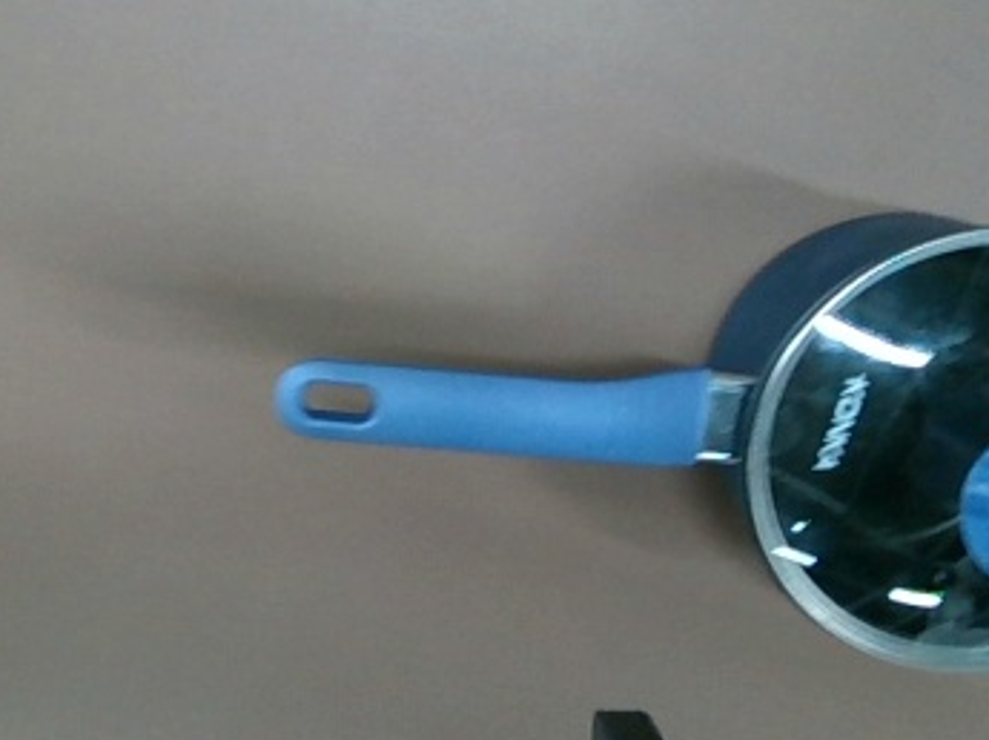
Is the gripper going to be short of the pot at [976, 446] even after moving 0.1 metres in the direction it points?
yes

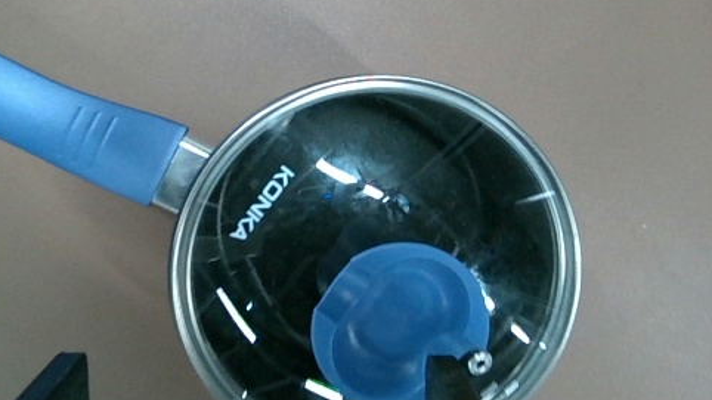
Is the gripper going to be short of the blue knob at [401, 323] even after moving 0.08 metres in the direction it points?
no

